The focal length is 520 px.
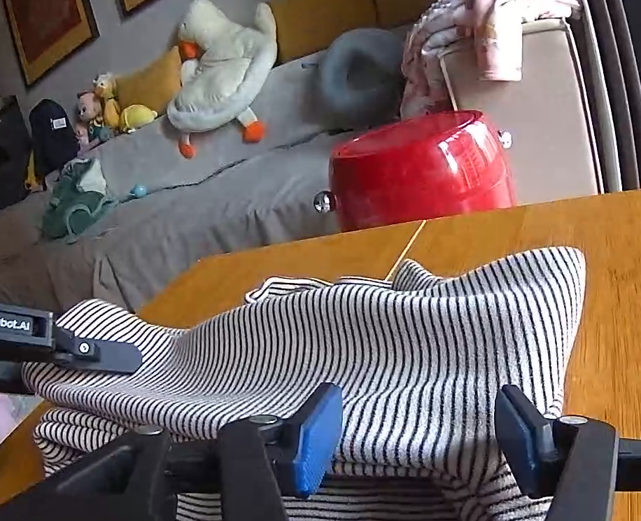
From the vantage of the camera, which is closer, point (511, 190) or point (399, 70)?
point (511, 190)

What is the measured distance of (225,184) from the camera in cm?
145.8

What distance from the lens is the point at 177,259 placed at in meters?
1.340

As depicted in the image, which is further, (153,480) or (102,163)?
(102,163)

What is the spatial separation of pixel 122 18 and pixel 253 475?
249.5 cm

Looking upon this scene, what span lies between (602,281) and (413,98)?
84.4 centimetres

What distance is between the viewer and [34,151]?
243.5cm

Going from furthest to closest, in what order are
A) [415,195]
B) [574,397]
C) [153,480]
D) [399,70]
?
[399,70]
[415,195]
[574,397]
[153,480]

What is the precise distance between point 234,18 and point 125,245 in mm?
1013

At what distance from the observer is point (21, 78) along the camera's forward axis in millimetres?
2524

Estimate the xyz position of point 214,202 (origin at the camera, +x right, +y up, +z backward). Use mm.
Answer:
(-276, 147, -1326)

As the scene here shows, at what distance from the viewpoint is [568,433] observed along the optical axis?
89 millimetres

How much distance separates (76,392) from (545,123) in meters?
0.838

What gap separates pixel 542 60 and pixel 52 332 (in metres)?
0.836

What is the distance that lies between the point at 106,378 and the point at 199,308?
18.9cm

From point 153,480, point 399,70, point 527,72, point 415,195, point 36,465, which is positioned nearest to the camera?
point 153,480

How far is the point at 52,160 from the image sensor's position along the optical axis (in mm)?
2356

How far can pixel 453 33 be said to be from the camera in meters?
0.865

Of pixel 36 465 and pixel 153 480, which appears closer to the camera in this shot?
pixel 153 480

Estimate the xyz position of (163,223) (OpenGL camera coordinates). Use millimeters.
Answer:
(-433, 102, -1385)

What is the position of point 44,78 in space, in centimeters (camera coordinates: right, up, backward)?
(-155.0, 97.3, -245.2)

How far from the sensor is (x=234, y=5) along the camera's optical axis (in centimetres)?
186.0

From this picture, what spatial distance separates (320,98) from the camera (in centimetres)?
162.4
